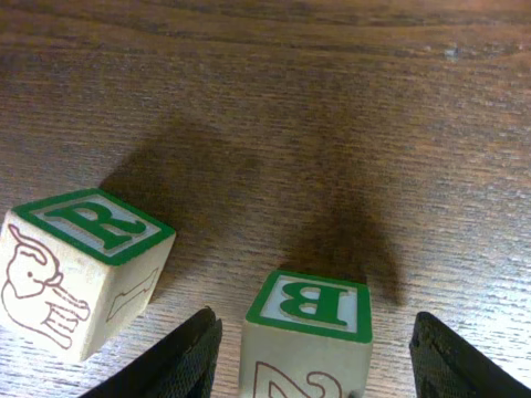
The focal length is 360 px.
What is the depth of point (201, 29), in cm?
9.7
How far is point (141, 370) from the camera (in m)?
0.062
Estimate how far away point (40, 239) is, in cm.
8.1
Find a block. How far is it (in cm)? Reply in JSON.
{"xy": [81, 254], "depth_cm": 8.1}
